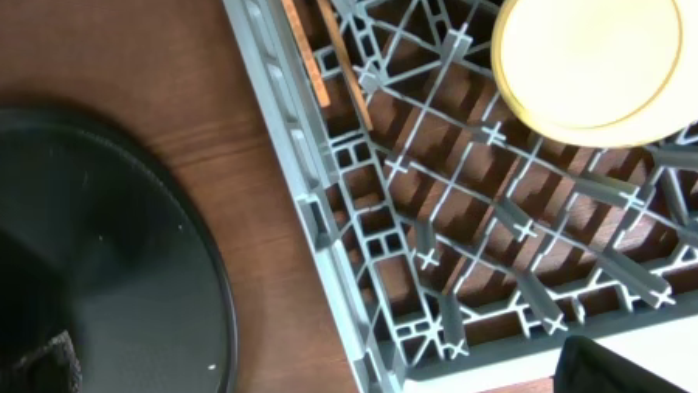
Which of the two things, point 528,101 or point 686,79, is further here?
point 528,101

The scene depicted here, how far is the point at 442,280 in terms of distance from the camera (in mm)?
370

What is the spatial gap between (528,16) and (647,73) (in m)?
0.061

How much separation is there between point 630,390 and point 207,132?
350 mm

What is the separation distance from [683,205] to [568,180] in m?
0.068

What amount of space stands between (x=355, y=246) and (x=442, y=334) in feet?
0.288

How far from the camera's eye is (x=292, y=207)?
383 millimetres

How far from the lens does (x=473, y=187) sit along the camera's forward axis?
361 millimetres

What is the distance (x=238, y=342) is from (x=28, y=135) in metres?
0.245

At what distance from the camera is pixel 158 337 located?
1.352 ft

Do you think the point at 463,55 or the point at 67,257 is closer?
the point at 463,55

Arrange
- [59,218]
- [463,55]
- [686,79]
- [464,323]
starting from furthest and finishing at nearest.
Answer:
[59,218] > [464,323] > [463,55] > [686,79]

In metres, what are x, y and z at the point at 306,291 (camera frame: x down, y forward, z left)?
(0.073, 0.391, 0.034)

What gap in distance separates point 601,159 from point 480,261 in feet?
0.343

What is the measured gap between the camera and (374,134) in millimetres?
361

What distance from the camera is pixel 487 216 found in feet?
1.181

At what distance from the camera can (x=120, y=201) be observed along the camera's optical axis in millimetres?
399

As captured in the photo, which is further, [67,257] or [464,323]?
[67,257]

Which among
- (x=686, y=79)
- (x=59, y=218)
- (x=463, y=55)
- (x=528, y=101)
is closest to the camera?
(x=686, y=79)

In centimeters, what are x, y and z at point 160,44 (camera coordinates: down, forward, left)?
(-11.9, 37.8, 14.7)

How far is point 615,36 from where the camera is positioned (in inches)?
9.46

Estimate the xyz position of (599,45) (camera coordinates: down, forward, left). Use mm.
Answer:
(-72, 245, -119)

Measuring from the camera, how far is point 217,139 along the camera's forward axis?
38.3 cm
